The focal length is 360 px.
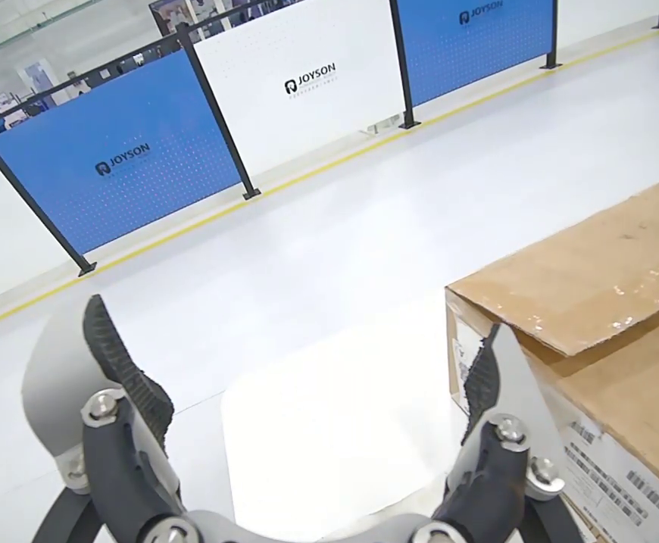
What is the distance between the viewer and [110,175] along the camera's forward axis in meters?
2.500

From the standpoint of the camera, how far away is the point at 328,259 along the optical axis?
1.903 m

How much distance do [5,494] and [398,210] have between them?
224.5cm

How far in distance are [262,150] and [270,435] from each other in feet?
8.903

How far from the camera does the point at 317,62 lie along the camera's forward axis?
269.3 centimetres

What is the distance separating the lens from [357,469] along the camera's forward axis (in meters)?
0.363

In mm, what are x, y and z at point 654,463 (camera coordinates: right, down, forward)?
(170, 98, 179)

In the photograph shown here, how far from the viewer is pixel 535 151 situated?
218.3 cm

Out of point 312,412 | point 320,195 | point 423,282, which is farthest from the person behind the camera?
point 320,195

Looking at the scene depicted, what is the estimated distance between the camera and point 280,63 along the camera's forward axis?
2610 millimetres

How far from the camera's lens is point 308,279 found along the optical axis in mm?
1809

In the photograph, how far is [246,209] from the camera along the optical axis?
2716mm

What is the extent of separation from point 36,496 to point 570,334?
1.765 meters

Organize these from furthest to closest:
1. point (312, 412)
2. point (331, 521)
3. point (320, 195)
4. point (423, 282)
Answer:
point (320, 195)
point (423, 282)
point (312, 412)
point (331, 521)

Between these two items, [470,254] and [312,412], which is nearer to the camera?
[312,412]

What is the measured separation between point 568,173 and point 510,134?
2.160 ft

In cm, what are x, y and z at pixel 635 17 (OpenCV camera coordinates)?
(264.3, -220.0, 325.4)

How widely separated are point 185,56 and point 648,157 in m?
2.673

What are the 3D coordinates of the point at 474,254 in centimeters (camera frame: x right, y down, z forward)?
(62.4, -6.9, 162.2)

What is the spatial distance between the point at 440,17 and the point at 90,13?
4.183 metres

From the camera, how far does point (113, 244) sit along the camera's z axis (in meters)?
2.726

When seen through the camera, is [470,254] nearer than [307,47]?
Yes

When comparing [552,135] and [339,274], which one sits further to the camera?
[552,135]
